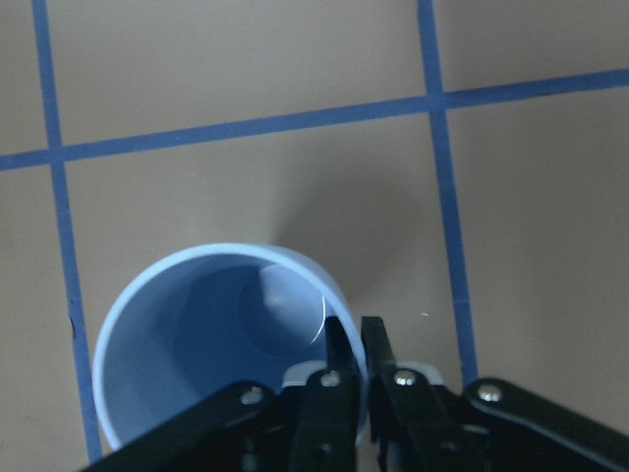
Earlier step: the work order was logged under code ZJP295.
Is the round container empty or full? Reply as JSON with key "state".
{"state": "empty"}
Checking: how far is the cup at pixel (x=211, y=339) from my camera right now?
About 20.9 cm from the camera.
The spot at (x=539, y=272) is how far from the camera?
Around 25.8 cm.
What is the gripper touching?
The rim of a cup
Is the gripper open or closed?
The gripper is closed.
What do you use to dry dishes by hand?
A dish towel
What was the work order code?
ZJP295
